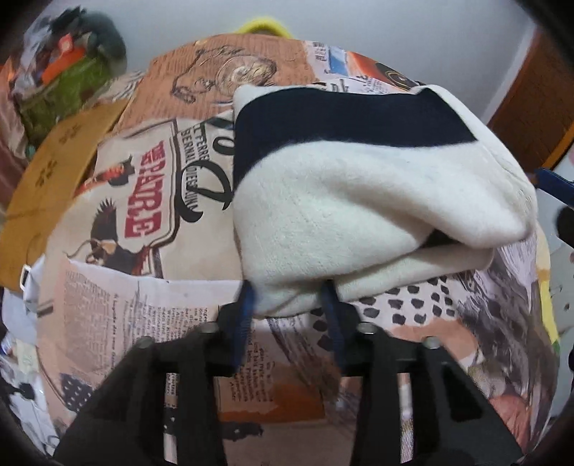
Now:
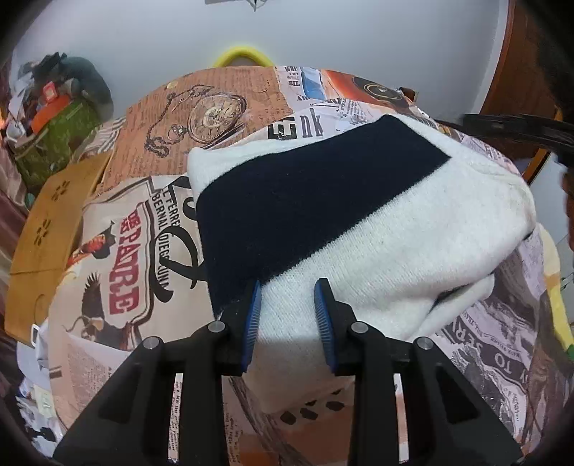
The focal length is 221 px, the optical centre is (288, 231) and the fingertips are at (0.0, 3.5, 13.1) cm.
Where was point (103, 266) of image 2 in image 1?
[120, 193]
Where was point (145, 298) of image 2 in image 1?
[169, 222]
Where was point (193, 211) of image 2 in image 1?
[225, 148]
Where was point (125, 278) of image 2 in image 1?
[146, 203]
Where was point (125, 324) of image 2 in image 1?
[142, 247]
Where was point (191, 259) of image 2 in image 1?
[222, 187]
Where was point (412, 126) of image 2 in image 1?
[449, 102]
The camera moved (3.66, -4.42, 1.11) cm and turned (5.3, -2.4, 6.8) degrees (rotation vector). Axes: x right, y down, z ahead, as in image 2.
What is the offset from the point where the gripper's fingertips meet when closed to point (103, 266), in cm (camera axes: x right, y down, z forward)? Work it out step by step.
Same point in image 1: (120, 193)
Lens distortion: too large to triangulate
Estimated depth: about 19.0 cm
Right of the camera: about -21.7 cm
Down from the camera: about 4.2 cm
Offset = (right, down, depth) - fingertips = (-21.7, 4.2, 19.0) - (0.0, 3.5, 13.1) = (-21.7, 0.7, 5.9) cm
If I closed now, would that point be between the fingertips? no
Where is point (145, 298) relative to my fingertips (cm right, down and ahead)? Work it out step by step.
Same point in image 1: (169, 222)
Lens distortion: too large to triangulate
Estimated depth: about 17.1 cm
Right of the camera: about -13.6 cm
Down from the camera: about 6.4 cm
Offset = (right, down, depth) - fingertips = (-13.6, 6.4, 17.1) - (0.0, 3.5, 13.1) = (-13.6, 2.9, 4.0) cm
If I closed now, would that point be between the fingertips? no
